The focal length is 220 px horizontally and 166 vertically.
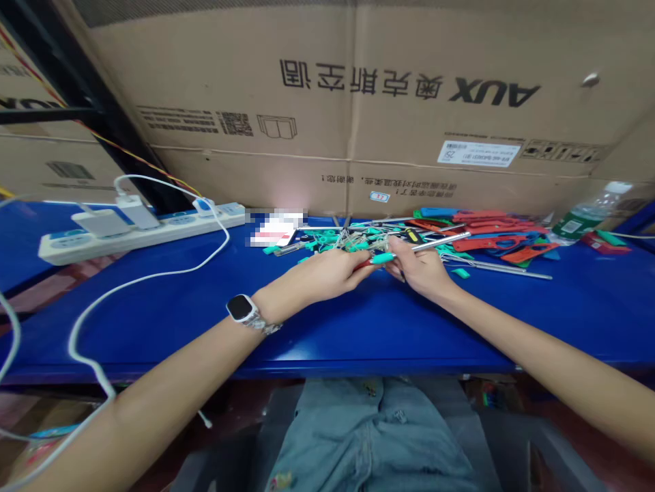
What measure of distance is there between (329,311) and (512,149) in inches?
19.17

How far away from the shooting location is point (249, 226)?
0.53 meters

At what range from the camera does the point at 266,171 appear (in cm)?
46.5

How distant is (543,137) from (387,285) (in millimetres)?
441

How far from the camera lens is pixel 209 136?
42.6 cm

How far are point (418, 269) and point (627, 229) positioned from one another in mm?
700

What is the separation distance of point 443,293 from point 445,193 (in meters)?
0.33

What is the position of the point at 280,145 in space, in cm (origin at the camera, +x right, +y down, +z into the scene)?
(-7.9, -23.7, 41.5)

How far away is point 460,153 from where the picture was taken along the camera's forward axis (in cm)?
36.6

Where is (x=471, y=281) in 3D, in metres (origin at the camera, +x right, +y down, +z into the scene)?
(0.254, 0.084, 0.344)

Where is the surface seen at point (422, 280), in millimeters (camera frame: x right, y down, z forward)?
(117, 56, 250)

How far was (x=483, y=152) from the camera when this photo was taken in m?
0.36

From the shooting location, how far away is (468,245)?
0.39 metres

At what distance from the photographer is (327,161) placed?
1.411 feet

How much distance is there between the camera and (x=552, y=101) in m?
0.29

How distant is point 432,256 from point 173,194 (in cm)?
58.0

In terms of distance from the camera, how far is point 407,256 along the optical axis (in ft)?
0.83
